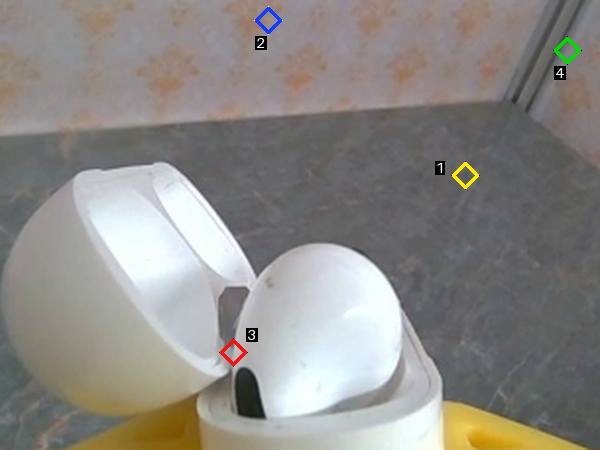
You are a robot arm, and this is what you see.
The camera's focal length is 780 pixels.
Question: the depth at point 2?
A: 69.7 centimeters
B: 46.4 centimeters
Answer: A

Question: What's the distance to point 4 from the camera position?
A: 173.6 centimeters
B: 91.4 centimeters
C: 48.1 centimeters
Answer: B

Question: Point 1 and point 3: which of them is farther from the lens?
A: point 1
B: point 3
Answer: A

